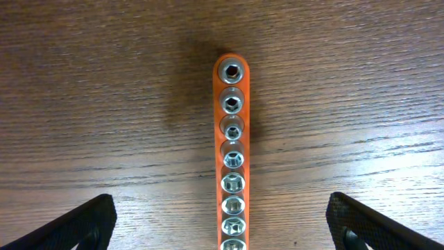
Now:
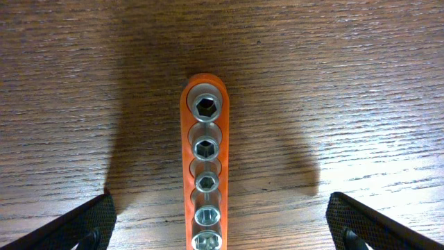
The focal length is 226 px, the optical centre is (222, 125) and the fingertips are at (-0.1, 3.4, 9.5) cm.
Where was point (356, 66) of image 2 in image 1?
[354, 42]
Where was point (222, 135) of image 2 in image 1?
[244, 97]
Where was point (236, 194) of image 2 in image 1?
[257, 153]
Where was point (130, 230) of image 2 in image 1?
[171, 183]
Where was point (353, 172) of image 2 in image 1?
[357, 135]
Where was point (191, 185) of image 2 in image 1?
[220, 140]
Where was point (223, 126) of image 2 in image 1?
[245, 90]
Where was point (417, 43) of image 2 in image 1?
[407, 21]
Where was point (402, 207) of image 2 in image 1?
[406, 170]
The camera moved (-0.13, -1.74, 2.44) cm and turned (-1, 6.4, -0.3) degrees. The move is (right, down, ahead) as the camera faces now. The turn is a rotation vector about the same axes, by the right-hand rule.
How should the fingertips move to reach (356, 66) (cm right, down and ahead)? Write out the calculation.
In image 1: (354, 42)
Lens distortion: small
Corrected for the turn = (354, 42) rotated by (1, -6.4, 0.3) degrees = (323, 43)
Shift in x = 323 − 356 = -33 px
Pixels from centre = 323 − 222 = 101 px
Depth = (focal length × move right − pixels from centre × move ahead) / shift = (226 × (-0.13) − 101 × 2.44) / (-33) = (-29.38 − 246.44) / (-33) = -275.82 / (-33) = 8.4 cm
Right of the camera = (x − centre x) × depth / focal length = (356 − 222) × 8.4 / 226 = 5.0 cm
Down from the camera = (y − centre y) × depth / focal length = (66 − 125) × 8.4 / 226 = -2.2 cm
From the fingertips = (right, down, depth) − fingertips = (5.0, -2.2, 8.4) − (-0.1, 3.4, 9.5) = (5.1, -5.6, -1.1) cm
Between the fingers? no
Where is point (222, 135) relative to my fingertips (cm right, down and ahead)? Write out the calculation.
In image 1: (244, 97)
Lens distortion: small
Corrected for the turn = (244, 97) rotated by (1, -6.4, 0.3) degrees = (219, 93)
Shift in y = 93 − 135 = -42 px
Pixels from centre = 93 − 125 = -32 px
Depth = (focal length × move down − pixels from centre × move ahead) / shift = (226 × (-1.74) − (-32) × 2.44) / (-42) = (-393.24 − (-78.08)) / (-42) = -315.16 / (-42) = 7.5 cm
Right of the camera = (x − centre x) × depth / focal length = (222 − 222) × 7.5 / 226 = 0.0 cm
Down from the camera = (y − centre y) × depth / focal length = (135 − 125) × 7.5 / 226 = 0.3 cm
From the fingertips = (right, down, depth) − fingertips = (0.0, 0.3, 7.5) − (-0.1, 3.4, 9.5) = (0.1, -3.1, -2.0) cm
Between the fingers? no
